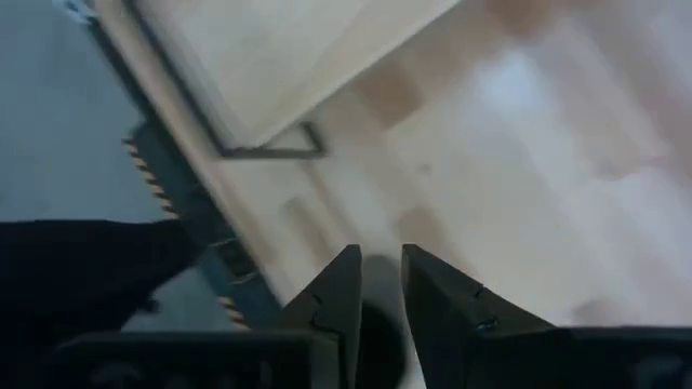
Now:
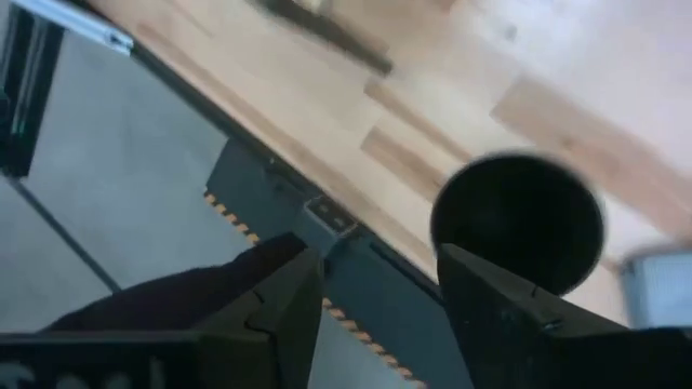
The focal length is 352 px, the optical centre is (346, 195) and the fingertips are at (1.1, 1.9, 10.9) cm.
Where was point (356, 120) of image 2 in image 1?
[286, 185]
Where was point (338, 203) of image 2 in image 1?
[247, 247]
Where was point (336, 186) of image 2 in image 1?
[250, 230]
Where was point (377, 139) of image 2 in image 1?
[297, 206]
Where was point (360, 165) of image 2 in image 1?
[276, 221]
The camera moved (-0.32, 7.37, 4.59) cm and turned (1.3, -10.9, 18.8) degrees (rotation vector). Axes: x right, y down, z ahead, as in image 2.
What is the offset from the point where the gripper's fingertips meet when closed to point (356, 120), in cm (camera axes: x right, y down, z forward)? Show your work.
Same point in image 1: (286, 185)
Lens distortion: small
Without the rotation = (286, 185) rotated by (-1.3, 10.9, -18.8) degrees = (354, 202)
Disparity in y = 202 - 120 = 82 px
Pixels from centre = 202 - 195 = 7 px
Depth = (focal length * move down - pixels from centre * move ahead) / disparity = (352 * 7.37 - 7 * 4.59) / 82 = (2594.24 - 32.13) / 82 = 2562.11 / 82 = 31.2 cm
Right of the camera = (x - centre x) * depth / focal length = (356 - 346) * 31.2 / 352 = 0.9 cm
Down from the camera = (y - centre y) * depth / focal length = (120 - 195) * 31.2 / 352 = -6.6 cm
From the fingertips = (right, down, depth) - fingertips = (0.9, -6.6, 31.2) - (1.1, 1.9, 10.9) = (-0.2, -8.5, 20.3) cm
Between the fingers? no
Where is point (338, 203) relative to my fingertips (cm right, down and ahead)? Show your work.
Same point in image 1: (247, 247)
Lens distortion: small
Without the rotation = (247, 247) rotated by (-1.3, 10.9, -18.8) degrees = (337, 271)
Disparity in y = 271 - 203 = 68 px
Pixels from centre = 271 - 195 = 76 px
Depth = (focal length * move down - pixels from centre * move ahead) / disparity = (352 * 7.37 - 76 * 4.59) / 68 = (2594.24 - 348.84) / 68 = 2245.4 / 68 = 33.0 cm
Right of the camera = (x - centre x) * depth / focal length = (338 - 346) * 33.0 / 352 = -0.8 cm
Down from the camera = (y - centre y) * depth / focal length = (203 - 195) * 33.0 / 352 = 0.8 cm
From the fingertips = (right, down, depth) - fingertips = (-0.8, 0.8, 33.0) - (1.1, 1.9, 10.9) = (-1.9, -1.1, 22.1) cm
Between the fingers? no
